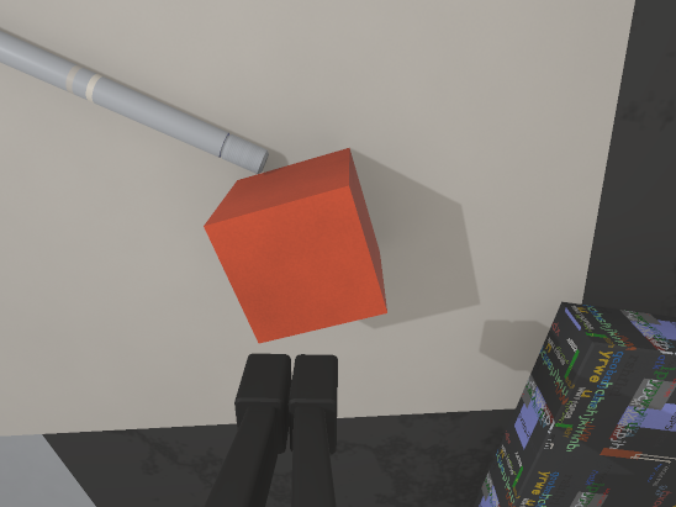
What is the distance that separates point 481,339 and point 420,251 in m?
0.05

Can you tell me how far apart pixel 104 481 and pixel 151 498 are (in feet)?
0.09

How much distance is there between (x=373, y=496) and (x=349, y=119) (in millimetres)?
196

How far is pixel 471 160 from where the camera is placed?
0.16 metres

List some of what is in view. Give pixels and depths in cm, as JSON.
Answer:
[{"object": "pen", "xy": [105, 93], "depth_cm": 14.4}, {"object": "box", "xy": [619, 441], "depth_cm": 18.0}, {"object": "block", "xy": [300, 247], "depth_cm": 13.0}]

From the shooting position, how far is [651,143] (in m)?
0.15

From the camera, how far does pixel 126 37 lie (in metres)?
0.14

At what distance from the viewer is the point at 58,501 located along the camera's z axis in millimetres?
1707

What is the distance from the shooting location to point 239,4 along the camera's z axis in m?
0.14

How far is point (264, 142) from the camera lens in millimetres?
159

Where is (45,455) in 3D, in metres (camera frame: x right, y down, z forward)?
(-1.014, 0.701, 1.597)

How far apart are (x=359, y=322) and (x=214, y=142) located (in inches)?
3.62

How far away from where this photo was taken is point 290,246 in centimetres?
12.9

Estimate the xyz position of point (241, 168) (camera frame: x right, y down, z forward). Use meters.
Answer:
(-0.034, -0.030, 0.163)

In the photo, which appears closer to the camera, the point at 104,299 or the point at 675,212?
the point at 675,212

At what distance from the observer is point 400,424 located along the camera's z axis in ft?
0.71
